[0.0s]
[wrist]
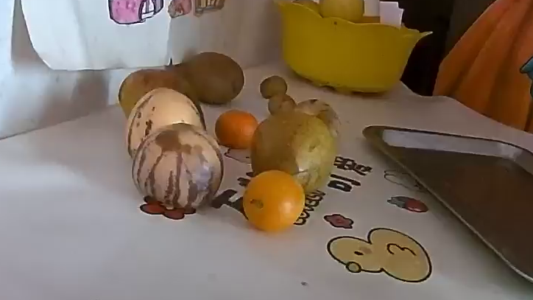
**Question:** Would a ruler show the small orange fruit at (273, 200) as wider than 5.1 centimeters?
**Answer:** Nope.

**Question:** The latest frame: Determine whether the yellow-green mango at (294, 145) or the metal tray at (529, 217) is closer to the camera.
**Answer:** The yellow-green mango.

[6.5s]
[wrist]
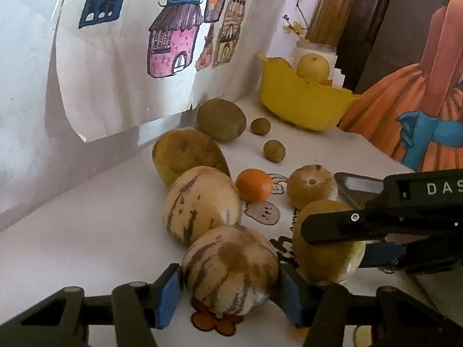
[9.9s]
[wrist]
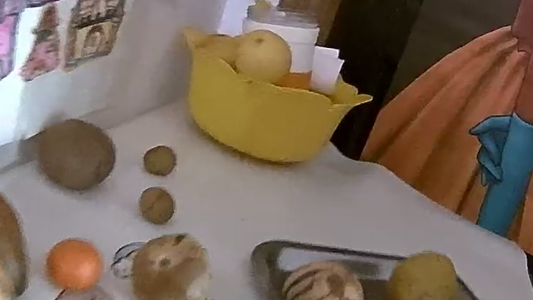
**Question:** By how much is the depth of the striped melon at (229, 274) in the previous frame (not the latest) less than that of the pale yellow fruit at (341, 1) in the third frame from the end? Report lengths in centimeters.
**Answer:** 47.7 centimeters.

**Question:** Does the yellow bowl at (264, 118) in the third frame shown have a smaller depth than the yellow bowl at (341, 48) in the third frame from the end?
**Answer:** Yep.

